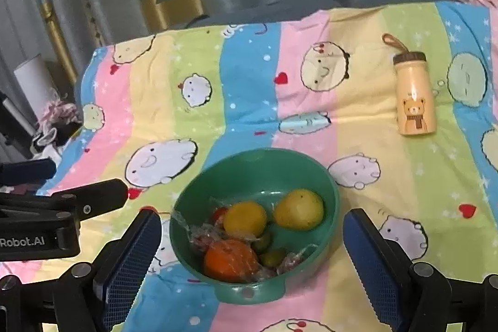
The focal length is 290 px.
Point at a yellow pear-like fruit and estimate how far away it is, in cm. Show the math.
Location: (299, 209)
Opposite edges: (273, 209), (325, 209)
Size in the image = 325 - 273 = 52 px
True size ~ 6.6 cm
Depth = focal length * true size / size in the image = 290 * 6.6 / 52 = 36.8 cm
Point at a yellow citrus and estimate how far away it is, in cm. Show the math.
Location: (245, 216)
Opposite edges: (222, 216), (267, 223)
Size in the image = sqrt((267 - 222)**2 + (223 - 216)**2) = 46 px
True size ~ 5.9 cm
Depth = focal length * true size / size in the image = 290 * 5.9 / 46 = 37.2 cm
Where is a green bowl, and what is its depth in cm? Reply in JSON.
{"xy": [255, 170], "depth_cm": 41.3}
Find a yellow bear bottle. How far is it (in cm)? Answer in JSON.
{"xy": [415, 93], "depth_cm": 41.6}
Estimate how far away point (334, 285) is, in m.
0.288
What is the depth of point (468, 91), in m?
0.443
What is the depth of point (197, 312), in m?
0.296
